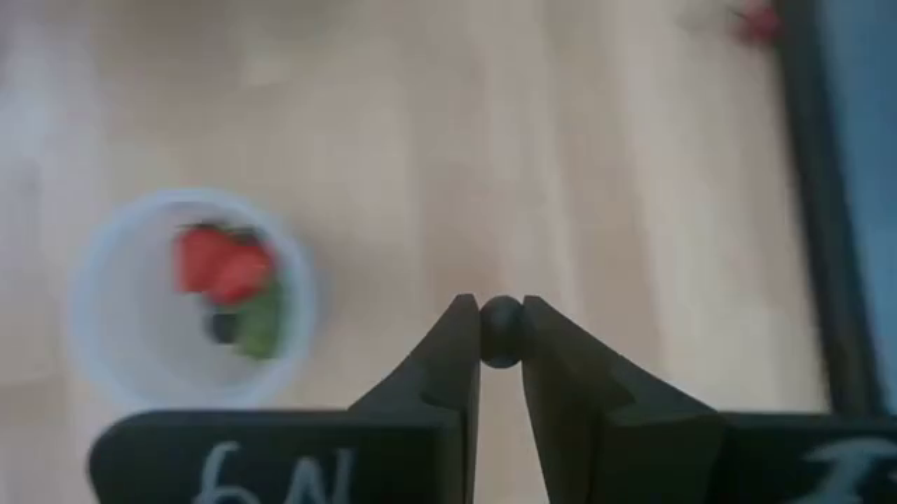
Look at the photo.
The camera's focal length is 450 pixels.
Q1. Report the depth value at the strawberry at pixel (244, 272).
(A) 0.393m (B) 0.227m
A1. (B) 0.227m

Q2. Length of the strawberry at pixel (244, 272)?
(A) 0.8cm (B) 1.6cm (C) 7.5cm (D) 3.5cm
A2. (D) 3.5cm

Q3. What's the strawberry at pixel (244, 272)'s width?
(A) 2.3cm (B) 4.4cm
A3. (A) 2.3cm

